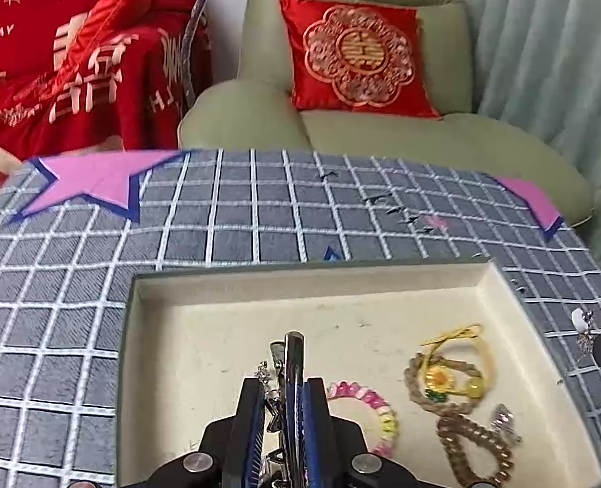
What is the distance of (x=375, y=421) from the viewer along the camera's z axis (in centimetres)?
20.8

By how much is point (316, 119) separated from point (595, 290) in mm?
706

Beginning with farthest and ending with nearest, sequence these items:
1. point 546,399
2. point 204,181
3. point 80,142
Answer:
point 80,142
point 204,181
point 546,399

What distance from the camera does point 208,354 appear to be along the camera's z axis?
9.08 inches

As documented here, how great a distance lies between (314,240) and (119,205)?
195 millimetres

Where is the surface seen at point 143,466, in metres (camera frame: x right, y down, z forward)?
(-0.084, 0.117, 0.165)

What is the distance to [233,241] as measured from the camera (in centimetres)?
32.1

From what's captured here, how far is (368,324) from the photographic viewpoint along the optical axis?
0.877 feet

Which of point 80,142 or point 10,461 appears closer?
point 10,461

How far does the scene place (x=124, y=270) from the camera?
11.00 inches

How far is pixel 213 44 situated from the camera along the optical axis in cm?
134.7

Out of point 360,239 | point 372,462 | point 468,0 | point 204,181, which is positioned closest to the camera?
point 372,462

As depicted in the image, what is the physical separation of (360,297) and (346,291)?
0.041 feet

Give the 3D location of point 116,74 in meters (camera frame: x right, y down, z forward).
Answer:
(-0.378, -0.372, 0.680)

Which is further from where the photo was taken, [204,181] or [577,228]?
[577,228]

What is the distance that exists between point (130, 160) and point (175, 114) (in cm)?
41.0

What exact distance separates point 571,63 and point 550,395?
1.044 meters

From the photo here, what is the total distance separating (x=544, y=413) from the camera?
22.1 cm

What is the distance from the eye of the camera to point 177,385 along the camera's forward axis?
0.687 ft

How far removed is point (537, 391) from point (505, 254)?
0.175 m

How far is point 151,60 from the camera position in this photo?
71.4 cm

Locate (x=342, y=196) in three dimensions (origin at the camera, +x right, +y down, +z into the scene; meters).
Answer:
(0.044, -0.051, 0.401)

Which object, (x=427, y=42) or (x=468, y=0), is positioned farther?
(x=468, y=0)
